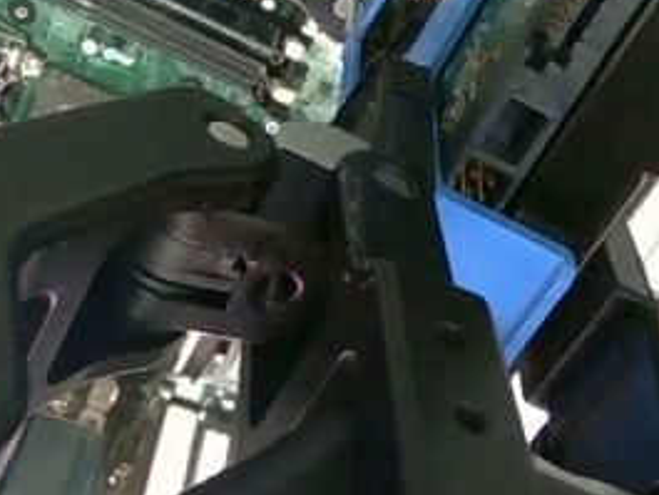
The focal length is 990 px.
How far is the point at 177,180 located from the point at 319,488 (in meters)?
0.036

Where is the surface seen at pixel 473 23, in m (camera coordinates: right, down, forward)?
(0.022, -0.034, 0.146)

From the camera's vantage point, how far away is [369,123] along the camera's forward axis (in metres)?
0.136

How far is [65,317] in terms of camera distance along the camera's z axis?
9.8 cm

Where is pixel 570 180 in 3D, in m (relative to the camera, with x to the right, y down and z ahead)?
(0.032, -0.009, 0.129)

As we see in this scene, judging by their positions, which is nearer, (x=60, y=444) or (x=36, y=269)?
(x=36, y=269)

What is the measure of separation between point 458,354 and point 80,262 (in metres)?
0.037

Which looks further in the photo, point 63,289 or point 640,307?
point 640,307

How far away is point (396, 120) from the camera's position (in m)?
0.132

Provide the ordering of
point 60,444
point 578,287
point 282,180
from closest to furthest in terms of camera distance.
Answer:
point 282,180
point 578,287
point 60,444

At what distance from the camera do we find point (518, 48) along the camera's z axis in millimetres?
125

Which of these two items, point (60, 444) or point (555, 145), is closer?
point (555, 145)

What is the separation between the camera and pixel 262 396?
0.354 feet

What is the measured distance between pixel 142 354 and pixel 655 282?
0.432 m

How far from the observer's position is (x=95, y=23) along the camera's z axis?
417mm

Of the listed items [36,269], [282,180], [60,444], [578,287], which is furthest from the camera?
[60,444]

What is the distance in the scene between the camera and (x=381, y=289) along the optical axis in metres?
0.090

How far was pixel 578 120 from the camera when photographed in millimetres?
125

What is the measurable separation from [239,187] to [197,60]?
1.074 feet

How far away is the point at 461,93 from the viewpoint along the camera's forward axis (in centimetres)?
14.0

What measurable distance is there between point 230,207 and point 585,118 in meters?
0.048

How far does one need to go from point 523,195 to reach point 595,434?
33 mm

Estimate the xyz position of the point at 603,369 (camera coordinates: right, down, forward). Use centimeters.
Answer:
(3.5, 1.6, 12.5)
